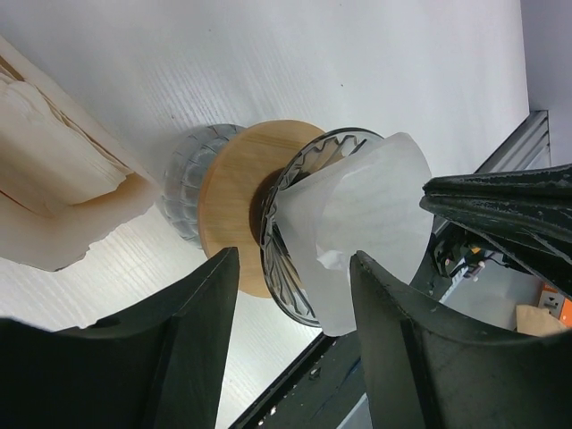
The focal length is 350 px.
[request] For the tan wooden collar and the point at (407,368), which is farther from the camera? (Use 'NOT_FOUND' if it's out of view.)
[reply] tan wooden collar
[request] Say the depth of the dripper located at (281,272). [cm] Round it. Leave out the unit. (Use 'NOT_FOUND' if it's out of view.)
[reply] 18
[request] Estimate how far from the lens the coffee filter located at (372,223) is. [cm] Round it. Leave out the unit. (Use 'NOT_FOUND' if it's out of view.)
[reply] 17
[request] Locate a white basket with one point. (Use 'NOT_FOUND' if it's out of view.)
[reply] NOT_FOUND
